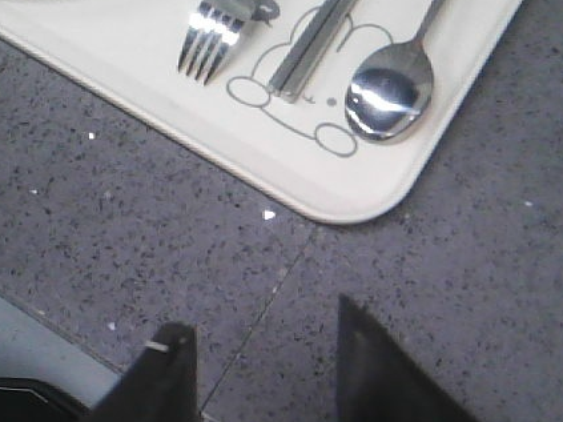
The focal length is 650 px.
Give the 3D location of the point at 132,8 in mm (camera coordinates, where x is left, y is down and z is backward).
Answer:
(73, -99, -316)

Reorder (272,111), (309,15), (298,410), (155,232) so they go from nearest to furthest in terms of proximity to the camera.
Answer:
1. (298,410)
2. (155,232)
3. (272,111)
4. (309,15)

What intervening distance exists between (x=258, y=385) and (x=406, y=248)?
0.084m

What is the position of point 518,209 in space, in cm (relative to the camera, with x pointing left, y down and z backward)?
(-10.3, -0.1, -29.1)

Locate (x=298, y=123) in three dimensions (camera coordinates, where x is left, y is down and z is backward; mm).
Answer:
(-8, -40, -299)

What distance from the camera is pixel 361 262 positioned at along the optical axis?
0.279 meters

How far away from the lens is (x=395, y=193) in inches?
10.97

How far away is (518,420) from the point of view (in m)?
0.260

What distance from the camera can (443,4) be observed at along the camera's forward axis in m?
0.326

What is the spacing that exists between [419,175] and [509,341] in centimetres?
7.8

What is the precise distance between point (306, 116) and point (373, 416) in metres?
0.221

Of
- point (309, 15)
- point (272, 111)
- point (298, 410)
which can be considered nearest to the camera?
point (298, 410)

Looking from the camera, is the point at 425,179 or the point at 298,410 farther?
the point at 425,179

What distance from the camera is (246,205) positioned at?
0.285 m

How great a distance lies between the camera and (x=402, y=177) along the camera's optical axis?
0.285 metres

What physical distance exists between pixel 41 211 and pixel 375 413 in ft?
0.734

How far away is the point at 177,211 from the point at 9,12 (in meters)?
0.131

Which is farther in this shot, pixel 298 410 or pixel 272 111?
pixel 272 111

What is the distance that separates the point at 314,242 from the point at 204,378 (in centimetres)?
7.2

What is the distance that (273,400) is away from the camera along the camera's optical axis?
258 millimetres

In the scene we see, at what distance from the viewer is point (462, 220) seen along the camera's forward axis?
288mm

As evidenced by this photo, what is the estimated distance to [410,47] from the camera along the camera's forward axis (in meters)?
0.297

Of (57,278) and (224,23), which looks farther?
(224,23)
